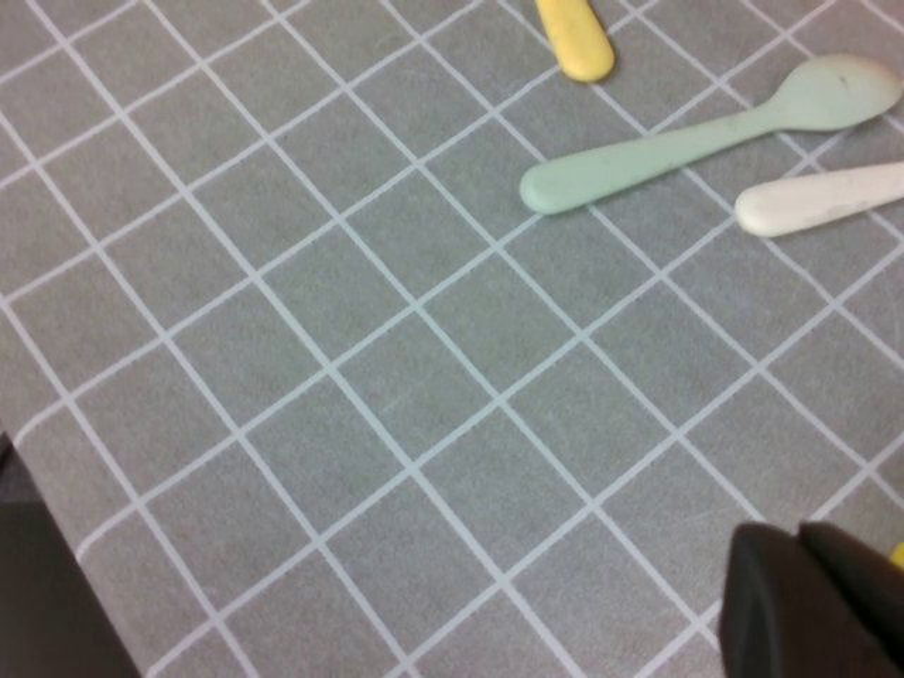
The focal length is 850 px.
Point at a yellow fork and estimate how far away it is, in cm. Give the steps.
Pixel: (572, 36)
Edges: (551, 47), (600, 25)
Size in pixels = √((600 - 551)² + (47 - 25)²) = 54 px
Physical size ≈ 2.3 cm
Depth = focal length × physical size / size in pixels = 850 × 2.3 / 54 = 36.2 cm
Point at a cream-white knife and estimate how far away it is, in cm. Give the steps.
Pixel: (827, 198)
Edges: (815, 174), (827, 222)
Size in pixels = √((827 - 815)² + (222 - 174)²) = 49 px
Physical size ≈ 1.9 cm
Depth = focal length × physical size / size in pixels = 850 × 1.9 / 49 = 33.0 cm
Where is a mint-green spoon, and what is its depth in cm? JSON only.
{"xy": [706, 134], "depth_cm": 33.7}
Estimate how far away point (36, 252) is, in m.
0.331
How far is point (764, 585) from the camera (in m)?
0.100
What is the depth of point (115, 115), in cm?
35.5
